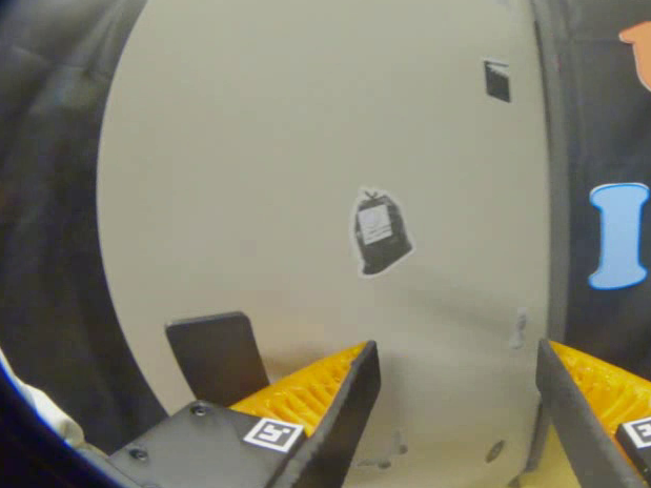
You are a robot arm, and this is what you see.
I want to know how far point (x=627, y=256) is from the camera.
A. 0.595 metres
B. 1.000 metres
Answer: A
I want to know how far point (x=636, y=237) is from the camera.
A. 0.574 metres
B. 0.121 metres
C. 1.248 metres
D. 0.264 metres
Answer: A
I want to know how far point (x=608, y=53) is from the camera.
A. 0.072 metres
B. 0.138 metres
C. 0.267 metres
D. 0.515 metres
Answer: D
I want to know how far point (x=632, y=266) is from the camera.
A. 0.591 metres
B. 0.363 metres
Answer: A
